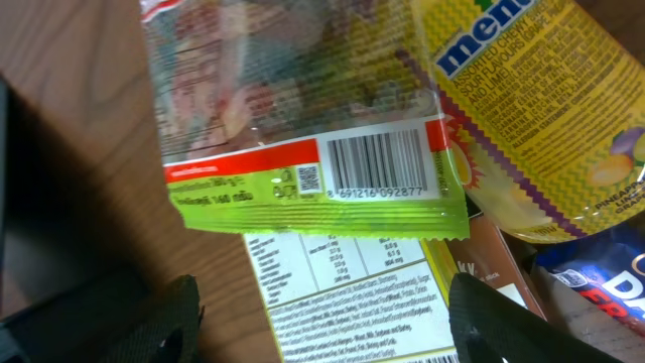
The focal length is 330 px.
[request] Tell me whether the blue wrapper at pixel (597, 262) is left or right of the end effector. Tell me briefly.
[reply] Right, judging by the image.
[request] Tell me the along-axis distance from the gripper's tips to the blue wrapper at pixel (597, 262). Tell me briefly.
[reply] 0.023 m more.
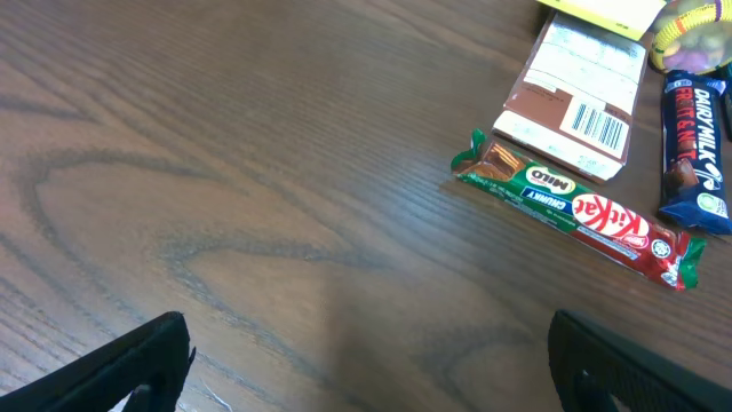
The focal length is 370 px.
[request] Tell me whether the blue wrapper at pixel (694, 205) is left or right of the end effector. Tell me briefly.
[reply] Right, judging by the image.
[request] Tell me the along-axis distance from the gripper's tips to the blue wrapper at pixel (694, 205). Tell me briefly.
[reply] 0.118 m more.
